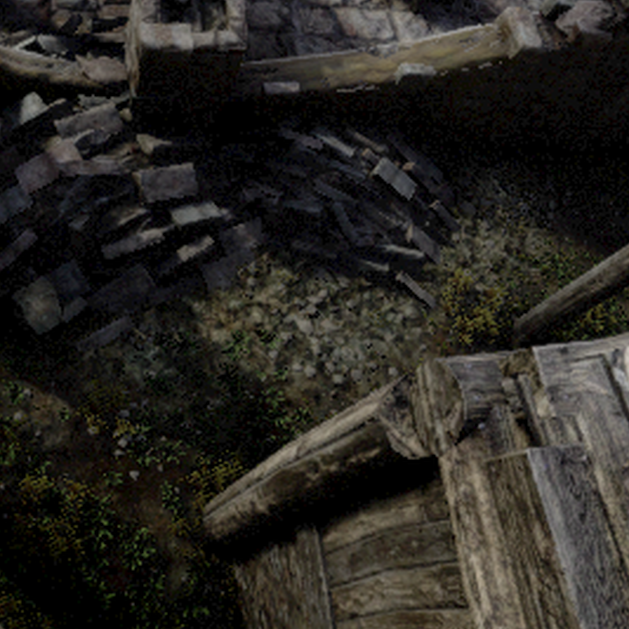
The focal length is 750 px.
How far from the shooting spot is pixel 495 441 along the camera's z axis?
4470 mm

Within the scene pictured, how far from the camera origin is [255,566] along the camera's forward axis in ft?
26.6

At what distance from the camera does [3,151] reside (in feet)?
30.8

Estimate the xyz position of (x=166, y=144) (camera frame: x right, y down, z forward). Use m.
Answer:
(-2.12, -2.42, 10.21)

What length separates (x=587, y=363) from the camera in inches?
171

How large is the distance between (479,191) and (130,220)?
628 cm

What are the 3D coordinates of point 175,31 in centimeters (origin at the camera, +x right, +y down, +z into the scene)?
(-182, -368, 925)

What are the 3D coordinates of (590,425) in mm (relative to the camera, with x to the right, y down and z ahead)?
(1390, 539, 4240)

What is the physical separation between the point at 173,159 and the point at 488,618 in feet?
25.8

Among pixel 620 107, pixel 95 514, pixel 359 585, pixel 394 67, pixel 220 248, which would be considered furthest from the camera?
pixel 620 107

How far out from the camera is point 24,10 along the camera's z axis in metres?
11.7

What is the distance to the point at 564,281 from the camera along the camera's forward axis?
41.8ft

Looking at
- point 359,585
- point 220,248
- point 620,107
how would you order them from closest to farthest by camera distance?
point 359,585, point 220,248, point 620,107

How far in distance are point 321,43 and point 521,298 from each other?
18.6 ft

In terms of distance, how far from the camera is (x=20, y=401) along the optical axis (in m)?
8.73

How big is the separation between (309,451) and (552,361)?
7.22 feet

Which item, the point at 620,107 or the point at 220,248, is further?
the point at 620,107

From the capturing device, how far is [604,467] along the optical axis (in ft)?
13.6

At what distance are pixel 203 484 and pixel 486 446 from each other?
17.1 ft

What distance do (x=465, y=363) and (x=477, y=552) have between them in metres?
1.02

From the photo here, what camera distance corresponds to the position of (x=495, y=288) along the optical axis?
12.3 m

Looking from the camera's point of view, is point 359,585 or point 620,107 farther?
point 620,107
